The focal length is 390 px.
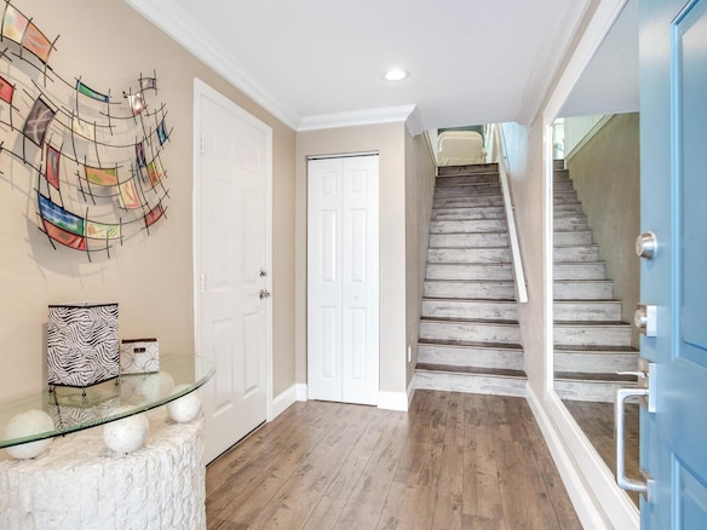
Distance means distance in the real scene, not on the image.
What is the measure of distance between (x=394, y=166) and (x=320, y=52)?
112 cm

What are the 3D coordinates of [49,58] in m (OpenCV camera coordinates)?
(-1.04, -0.70, 1.35)

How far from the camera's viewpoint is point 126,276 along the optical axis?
1.67 meters

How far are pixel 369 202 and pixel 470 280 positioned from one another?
1.76 meters

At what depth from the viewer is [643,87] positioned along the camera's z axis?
3.10ft

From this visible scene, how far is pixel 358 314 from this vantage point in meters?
3.21

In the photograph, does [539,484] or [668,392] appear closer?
[668,392]

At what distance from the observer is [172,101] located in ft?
6.39

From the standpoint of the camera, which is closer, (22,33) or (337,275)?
(22,33)

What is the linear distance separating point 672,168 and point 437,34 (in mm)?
1579

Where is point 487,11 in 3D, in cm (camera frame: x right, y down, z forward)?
(63, -120, 184)

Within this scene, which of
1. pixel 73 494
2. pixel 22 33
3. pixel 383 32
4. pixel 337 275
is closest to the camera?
pixel 73 494

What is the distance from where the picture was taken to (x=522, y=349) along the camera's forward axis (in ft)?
11.5

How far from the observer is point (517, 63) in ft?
7.61

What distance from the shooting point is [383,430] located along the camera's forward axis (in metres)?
2.74

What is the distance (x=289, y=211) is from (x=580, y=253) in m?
2.14

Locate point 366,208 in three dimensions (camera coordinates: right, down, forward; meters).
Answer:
(0.11, -0.46, 3.19)

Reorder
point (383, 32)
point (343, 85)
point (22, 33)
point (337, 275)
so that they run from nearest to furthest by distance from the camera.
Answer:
point (22, 33) < point (383, 32) < point (343, 85) < point (337, 275)

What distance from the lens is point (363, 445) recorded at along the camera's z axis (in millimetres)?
2505

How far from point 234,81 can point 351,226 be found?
135 cm

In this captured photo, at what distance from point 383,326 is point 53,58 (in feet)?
8.18

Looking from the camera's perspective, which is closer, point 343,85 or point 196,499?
point 196,499

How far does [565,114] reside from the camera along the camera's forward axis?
2.28 m
